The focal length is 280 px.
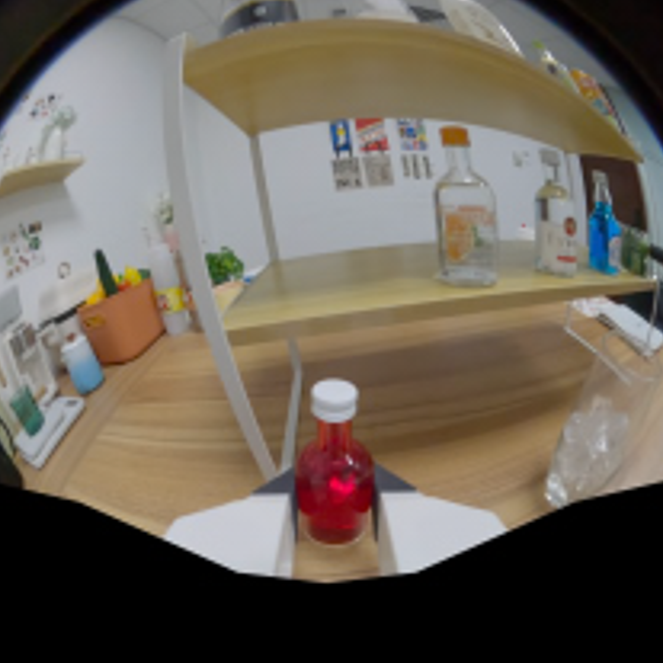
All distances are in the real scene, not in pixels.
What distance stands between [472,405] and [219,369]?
26.1cm

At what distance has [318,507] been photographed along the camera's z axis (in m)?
0.102

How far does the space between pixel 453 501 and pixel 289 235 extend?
6.149ft

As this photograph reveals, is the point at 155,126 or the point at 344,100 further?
the point at 155,126

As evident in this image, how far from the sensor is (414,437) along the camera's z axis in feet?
0.827

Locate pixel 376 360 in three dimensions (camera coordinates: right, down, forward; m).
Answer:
(0.064, 0.041, 0.392)

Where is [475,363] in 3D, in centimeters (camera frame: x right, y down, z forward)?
(19.6, 4.4, 34.4)

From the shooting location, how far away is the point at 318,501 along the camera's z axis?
0.101 metres

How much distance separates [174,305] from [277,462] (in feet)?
1.585

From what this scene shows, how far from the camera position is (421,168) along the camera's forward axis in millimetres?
1647

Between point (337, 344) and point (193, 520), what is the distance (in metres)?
0.394

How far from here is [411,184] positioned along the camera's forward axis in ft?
5.568

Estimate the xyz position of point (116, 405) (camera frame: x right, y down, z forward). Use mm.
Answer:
(-357, 123, 352)

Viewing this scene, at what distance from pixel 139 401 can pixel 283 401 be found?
0.248m

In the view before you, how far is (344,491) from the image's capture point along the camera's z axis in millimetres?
100

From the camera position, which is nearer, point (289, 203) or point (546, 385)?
point (546, 385)

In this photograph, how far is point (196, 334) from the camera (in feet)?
1.921

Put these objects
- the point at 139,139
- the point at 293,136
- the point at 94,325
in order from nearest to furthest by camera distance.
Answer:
the point at 94,325 < the point at 139,139 < the point at 293,136

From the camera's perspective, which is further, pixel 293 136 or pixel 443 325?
pixel 293 136

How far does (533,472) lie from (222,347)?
267mm

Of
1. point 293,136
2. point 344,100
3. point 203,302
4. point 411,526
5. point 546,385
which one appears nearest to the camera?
point 411,526

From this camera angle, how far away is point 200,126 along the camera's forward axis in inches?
57.11

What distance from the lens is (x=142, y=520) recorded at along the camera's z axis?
0.555ft
